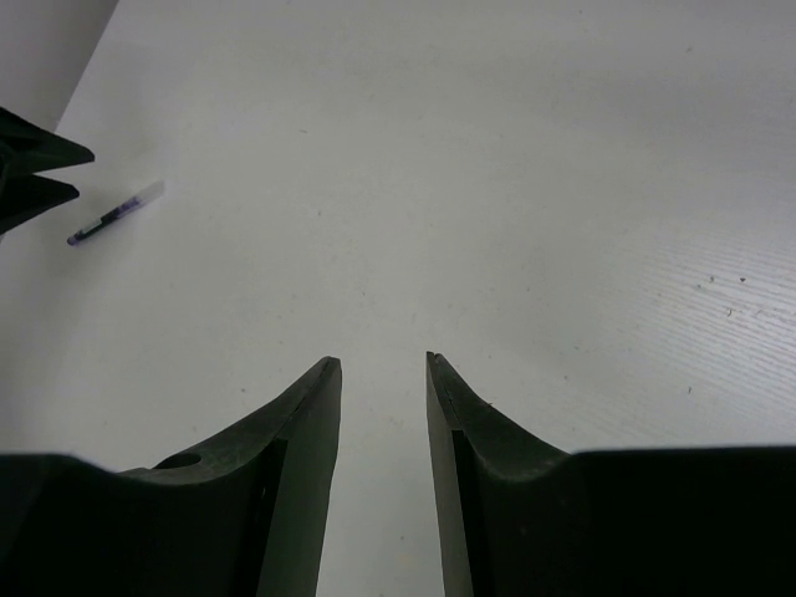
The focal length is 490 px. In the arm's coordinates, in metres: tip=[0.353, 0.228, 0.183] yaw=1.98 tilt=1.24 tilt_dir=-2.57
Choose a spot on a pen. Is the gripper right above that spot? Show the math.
Pen: pixel (153, 192)
Where the gripper would land: (512, 412)
Offset right in the image ≈ -0.333 m
Offset up in the image ≈ 0.232 m
Image right, in the arm's axes = (cos(yaw), sin(yaw)) = (cos(1.98), sin(1.98)) = (-0.398, 0.917)
Image up, in the arm's axes = (-sin(yaw), cos(yaw)) = (-0.917, -0.398)
Move = offset right × image right + offset up × image up = -0.333 × (-0.398, 0.917) + 0.232 × (-0.917, -0.398) = (-0.080, -0.398) m
New position = tip + move = (0.353, 0.228) + (-0.080, -0.398) = (0.273, -0.170) m
Distance to move = √((-0.080)² + (-0.398)²) = 0.406 m
Lined up (within 0.02 m)? 0.406 ≥ 0.02, so no
